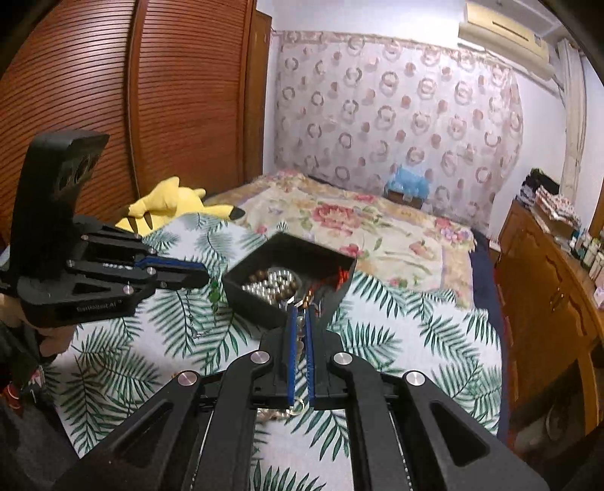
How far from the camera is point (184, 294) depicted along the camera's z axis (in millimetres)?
312

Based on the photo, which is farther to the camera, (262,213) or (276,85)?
(276,85)

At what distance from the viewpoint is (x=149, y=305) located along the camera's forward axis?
0.941 ft

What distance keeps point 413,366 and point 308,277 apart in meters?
0.200

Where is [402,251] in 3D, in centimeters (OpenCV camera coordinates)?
(44.2, -1.5, 94.7)

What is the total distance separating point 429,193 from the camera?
5.758 ft

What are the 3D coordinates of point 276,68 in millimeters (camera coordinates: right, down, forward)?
(-235, -1860, 1765)

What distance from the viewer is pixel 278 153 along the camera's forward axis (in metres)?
2.279

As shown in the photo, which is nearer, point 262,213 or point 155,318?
point 155,318

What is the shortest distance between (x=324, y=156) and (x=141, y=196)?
168.3 centimetres

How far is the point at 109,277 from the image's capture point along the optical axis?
111 millimetres

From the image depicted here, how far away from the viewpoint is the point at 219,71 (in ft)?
2.959

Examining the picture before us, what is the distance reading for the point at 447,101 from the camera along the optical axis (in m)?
1.290

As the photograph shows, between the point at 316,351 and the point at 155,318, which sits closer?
the point at 316,351

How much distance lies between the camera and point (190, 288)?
165mm

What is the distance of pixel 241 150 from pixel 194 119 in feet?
1.375

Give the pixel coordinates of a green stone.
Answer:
(215, 295)

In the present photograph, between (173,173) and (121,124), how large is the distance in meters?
0.382
